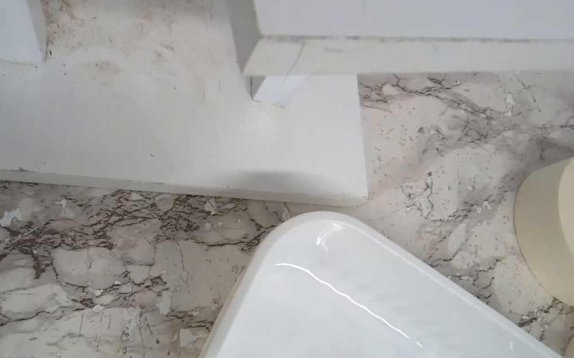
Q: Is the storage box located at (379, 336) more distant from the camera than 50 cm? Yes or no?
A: no
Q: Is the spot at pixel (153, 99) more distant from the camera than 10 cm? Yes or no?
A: yes
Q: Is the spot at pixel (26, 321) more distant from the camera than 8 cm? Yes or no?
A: yes
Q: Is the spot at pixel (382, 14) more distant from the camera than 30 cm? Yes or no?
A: no
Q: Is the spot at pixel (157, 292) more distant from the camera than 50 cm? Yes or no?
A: no
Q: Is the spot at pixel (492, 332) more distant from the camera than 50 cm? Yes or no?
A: no
